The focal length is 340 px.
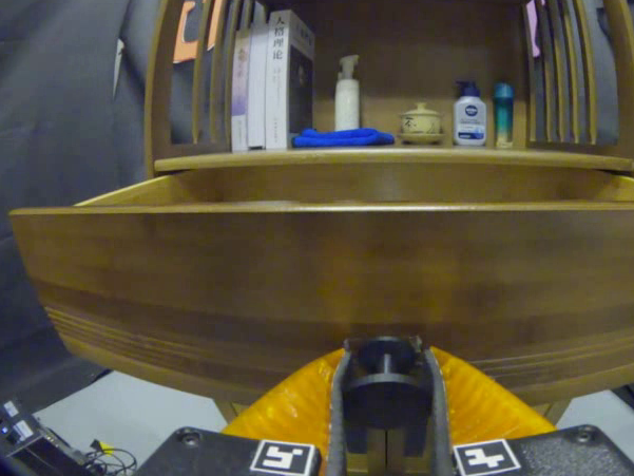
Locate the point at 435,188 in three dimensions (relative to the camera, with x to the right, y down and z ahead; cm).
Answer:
(11.5, -5.6, 31.7)

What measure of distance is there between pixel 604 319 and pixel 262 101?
52.4 centimetres

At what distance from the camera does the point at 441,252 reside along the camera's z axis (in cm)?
13.7

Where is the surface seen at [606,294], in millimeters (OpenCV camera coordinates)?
(143, 37, 124)

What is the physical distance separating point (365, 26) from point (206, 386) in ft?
2.284

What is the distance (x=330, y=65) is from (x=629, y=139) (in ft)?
1.789

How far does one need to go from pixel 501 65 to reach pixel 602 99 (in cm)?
50.0

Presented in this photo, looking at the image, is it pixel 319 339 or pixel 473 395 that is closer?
pixel 473 395

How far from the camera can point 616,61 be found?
208 millimetres

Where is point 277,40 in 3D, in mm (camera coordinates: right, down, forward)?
(-81, -348, 446)

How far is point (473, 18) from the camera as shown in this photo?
18.81 inches

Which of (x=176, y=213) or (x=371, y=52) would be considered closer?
(x=176, y=213)

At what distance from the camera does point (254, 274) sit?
0.158 meters

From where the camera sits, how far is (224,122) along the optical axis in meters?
0.507

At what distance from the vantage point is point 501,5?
44.7cm

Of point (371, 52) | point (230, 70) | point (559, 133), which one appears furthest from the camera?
point (371, 52)

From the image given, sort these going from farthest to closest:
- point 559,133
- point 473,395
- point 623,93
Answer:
1. point 559,133
2. point 623,93
3. point 473,395

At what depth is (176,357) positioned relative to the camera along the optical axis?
0.187 metres

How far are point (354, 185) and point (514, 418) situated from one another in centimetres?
29.2

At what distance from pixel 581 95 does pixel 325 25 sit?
19.93 inches

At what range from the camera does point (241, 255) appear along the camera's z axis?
15.6cm

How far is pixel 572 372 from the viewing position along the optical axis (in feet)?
0.451

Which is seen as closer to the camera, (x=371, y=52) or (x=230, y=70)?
(x=230, y=70)
